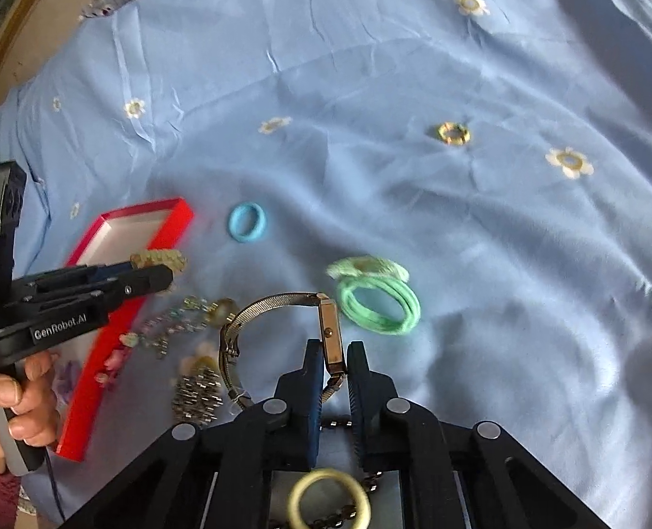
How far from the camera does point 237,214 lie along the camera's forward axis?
0.249m

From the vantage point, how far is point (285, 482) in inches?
4.42

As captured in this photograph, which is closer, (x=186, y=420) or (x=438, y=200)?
(x=186, y=420)

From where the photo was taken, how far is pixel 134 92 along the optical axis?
16.32 inches

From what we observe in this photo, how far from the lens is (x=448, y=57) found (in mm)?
287

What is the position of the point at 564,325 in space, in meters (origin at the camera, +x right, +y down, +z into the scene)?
(0.118, 0.030, 0.111)

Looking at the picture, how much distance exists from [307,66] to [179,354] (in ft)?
1.305

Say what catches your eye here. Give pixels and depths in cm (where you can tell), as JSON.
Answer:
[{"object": "yellow ring", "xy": [329, 515]}, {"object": "silver brooch", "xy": [198, 394], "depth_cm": 16.2}, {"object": "green hair tie", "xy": [379, 307]}, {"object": "silver watch", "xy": [277, 303], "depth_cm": 14.5}]

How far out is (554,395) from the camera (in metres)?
0.094

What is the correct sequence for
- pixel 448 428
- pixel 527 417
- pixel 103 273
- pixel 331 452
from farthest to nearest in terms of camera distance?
pixel 103 273 → pixel 331 452 → pixel 527 417 → pixel 448 428

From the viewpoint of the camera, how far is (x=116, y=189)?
48.1 centimetres

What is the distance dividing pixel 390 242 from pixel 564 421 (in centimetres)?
13.9

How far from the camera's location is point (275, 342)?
0.556 feet

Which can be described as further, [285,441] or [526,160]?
[526,160]

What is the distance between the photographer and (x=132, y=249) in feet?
0.993

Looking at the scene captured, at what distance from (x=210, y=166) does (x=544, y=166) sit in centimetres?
34.5

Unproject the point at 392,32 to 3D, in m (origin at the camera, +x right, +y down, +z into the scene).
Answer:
(0.090, -0.320, 0.309)

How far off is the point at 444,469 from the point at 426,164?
0.712 ft
